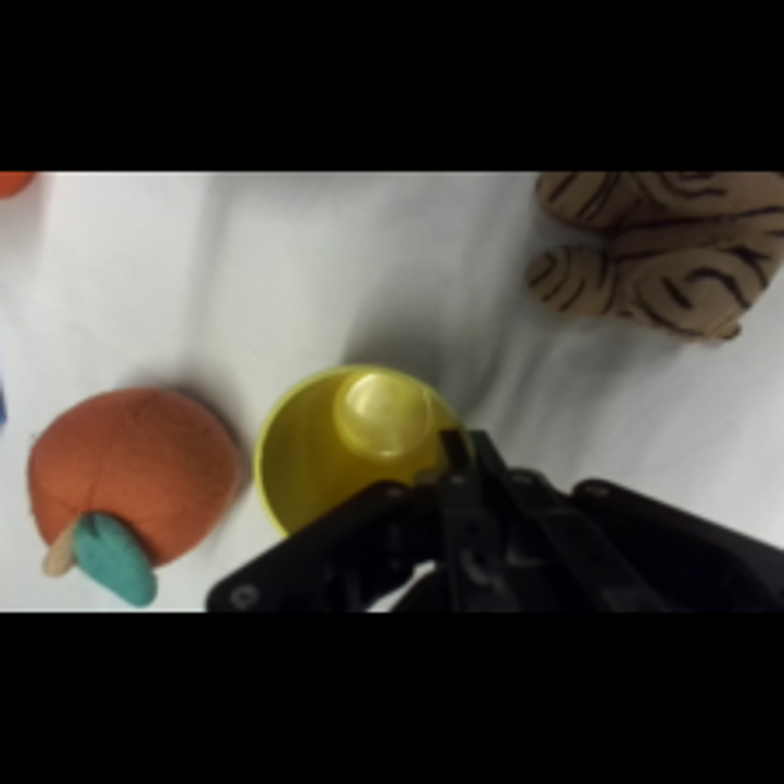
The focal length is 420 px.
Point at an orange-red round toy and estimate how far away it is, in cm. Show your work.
Pixel: (141, 463)
Edge pixels: (134, 390), (134, 530)
Span in pixels = 530 - 390 = 140 px
True span ≈ 6.4 cm
Depth = focal length * true span / span in pixels = 420 * 6.4 / 140 = 19.2 cm
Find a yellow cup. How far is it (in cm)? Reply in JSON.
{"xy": [323, 460], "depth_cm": 20.3}
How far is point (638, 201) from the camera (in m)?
0.18
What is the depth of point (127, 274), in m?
0.23
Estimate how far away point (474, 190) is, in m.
0.20
